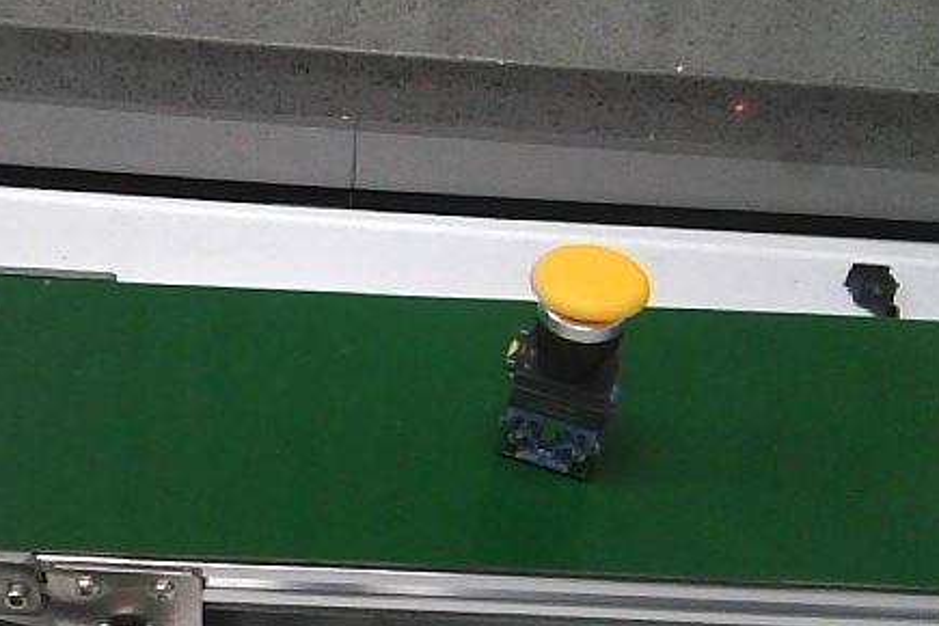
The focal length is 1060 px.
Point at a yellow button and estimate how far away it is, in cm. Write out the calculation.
Pixel: (586, 283)
Edges: (532, 284), (648, 284)
Size in pixels = 648 - 532 = 116 px
Real size ~ 3.7 cm
Depth = focal length * real size / size in pixels = 1060 * 3.7 / 116 = 33.8 cm
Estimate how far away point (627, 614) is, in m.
0.354
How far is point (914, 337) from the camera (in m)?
0.446
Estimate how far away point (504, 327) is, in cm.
43.6
